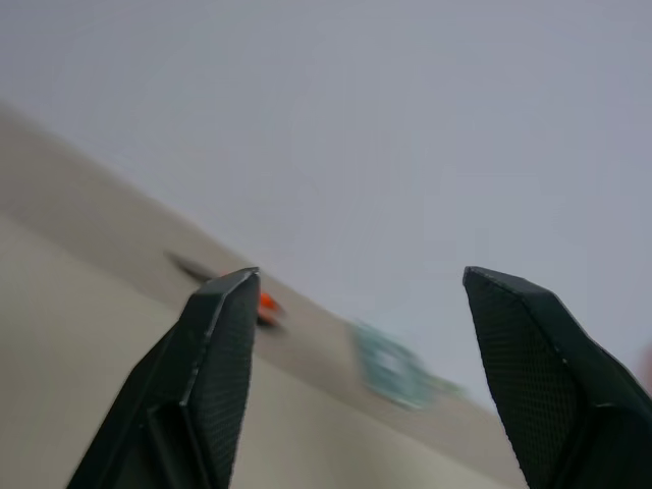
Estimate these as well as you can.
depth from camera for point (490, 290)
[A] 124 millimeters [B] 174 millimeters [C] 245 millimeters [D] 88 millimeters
D
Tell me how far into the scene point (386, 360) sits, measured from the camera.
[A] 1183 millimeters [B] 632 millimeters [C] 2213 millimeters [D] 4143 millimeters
B
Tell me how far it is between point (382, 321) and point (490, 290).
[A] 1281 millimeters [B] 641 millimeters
B
